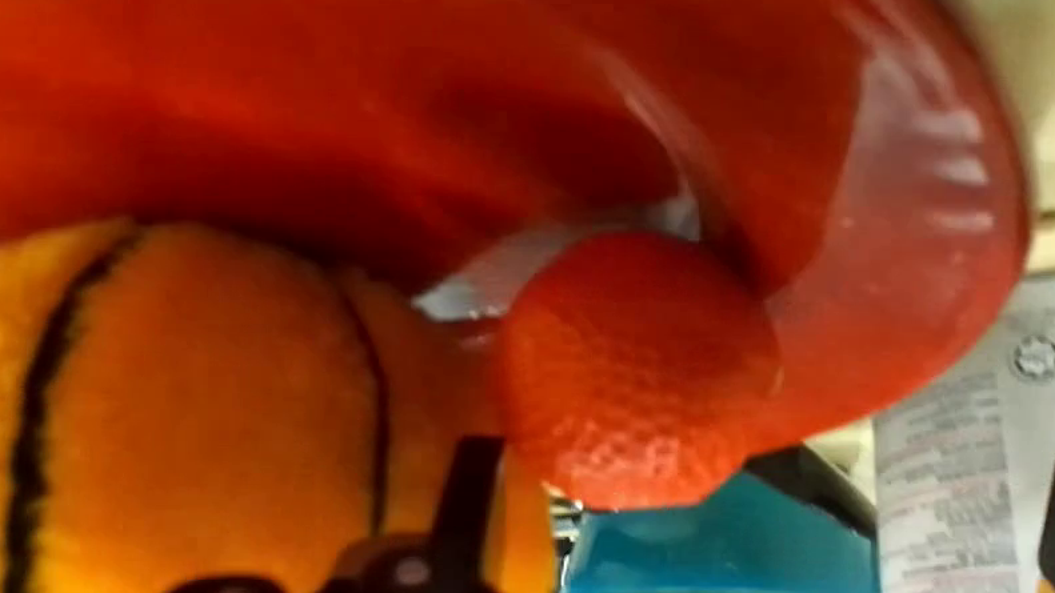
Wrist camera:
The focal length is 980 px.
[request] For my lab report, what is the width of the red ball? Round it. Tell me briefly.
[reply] The real-world width of the red ball is close to 4 cm.
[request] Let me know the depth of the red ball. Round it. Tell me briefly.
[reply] Along the camera's viewing axis, the red ball is 13 cm out.
